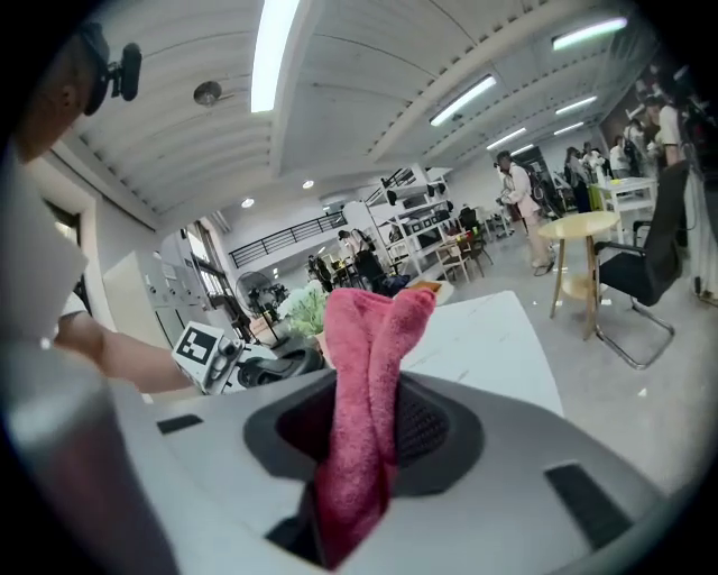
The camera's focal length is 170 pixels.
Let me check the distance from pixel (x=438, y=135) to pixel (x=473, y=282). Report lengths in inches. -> approx. 138.6 inches
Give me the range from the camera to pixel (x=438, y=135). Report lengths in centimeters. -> approx. 299.6 centimeters
